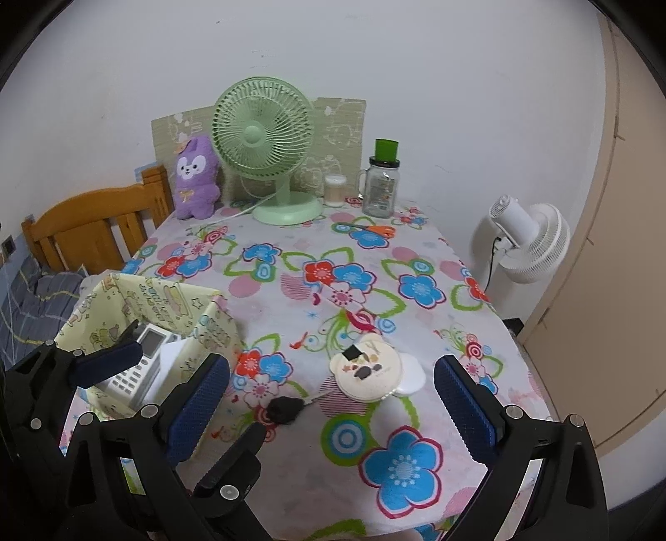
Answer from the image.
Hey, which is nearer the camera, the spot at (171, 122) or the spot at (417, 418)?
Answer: the spot at (417, 418)
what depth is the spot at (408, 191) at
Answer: 27.4 inches
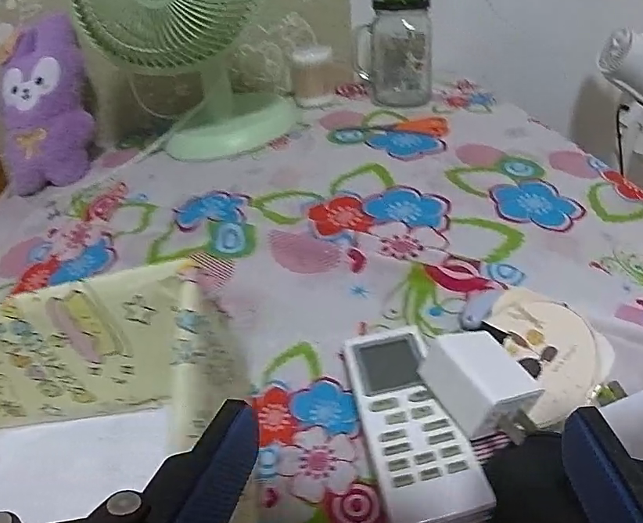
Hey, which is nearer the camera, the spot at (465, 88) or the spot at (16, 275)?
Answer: the spot at (16, 275)
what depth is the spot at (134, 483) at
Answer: 8.6 inches
